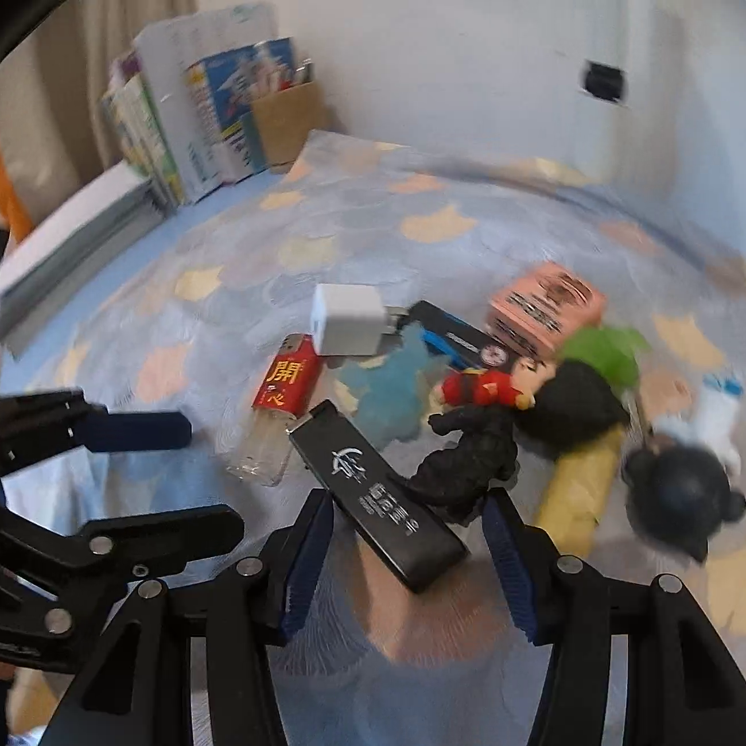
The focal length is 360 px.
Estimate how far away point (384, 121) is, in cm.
34.0
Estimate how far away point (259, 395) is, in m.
0.148
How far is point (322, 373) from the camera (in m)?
0.163
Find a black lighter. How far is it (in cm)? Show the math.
Pixel: (380, 497)
Opposite edges: (351, 519), (398, 475)
Span in the image = sqrt((398 - 351)**2 + (519 - 475)**2) = 64 px
Real span ~ 2.2 cm
Distance = focal length * real span / span in the image = 360 * 2.2 / 64 = 12.4 cm
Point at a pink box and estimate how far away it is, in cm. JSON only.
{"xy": [546, 307], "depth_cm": 15.0}
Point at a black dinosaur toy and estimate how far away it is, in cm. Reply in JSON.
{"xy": [469, 465], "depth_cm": 11.0}
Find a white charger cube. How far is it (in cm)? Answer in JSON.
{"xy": [345, 319], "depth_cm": 14.4}
